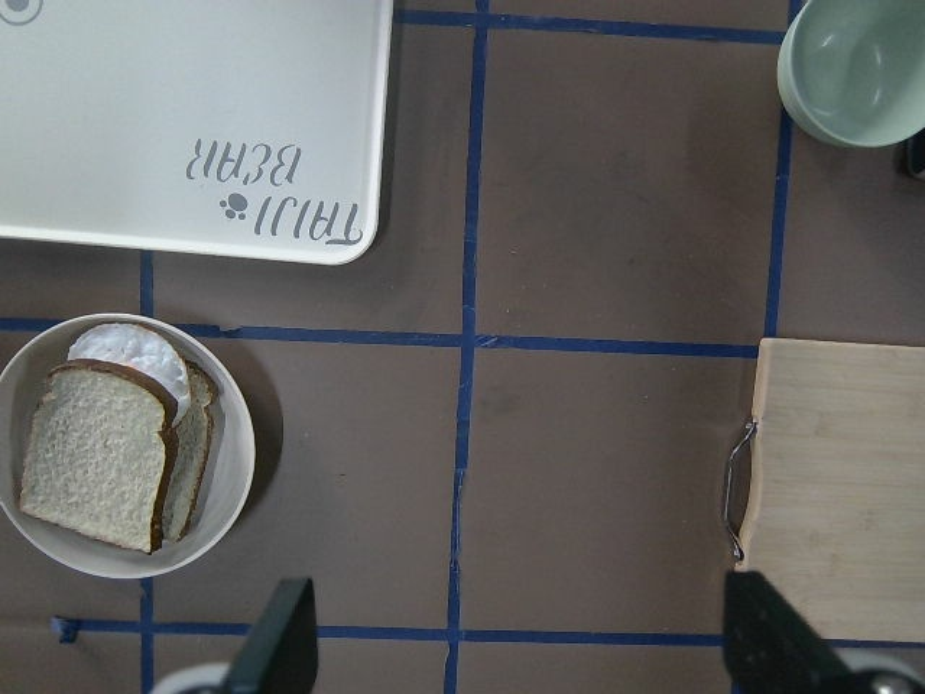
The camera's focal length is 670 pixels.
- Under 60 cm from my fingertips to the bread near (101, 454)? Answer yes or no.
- Yes.
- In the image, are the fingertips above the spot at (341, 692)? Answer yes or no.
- Yes.
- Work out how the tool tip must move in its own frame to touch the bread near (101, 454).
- Left: 27.4 cm / down: 4.8 cm / forward: 31.6 cm.
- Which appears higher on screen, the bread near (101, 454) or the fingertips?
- The bread near (101, 454).
